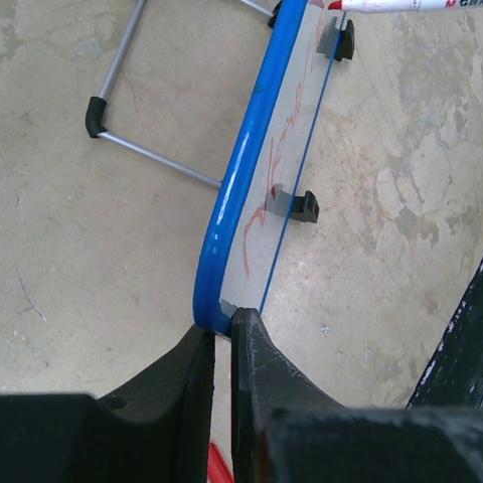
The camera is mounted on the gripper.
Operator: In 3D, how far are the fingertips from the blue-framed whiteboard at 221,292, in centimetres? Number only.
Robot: 5.3
